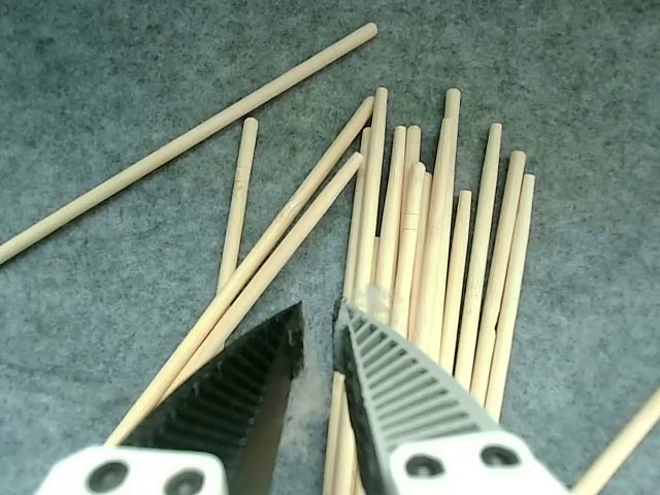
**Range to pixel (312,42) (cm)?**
18.1

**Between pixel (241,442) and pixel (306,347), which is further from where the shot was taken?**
pixel (306,347)

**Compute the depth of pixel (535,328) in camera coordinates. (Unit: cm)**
16.9

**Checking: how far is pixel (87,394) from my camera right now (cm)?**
15.9

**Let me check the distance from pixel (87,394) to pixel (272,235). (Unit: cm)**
8.2

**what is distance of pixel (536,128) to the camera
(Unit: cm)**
17.9

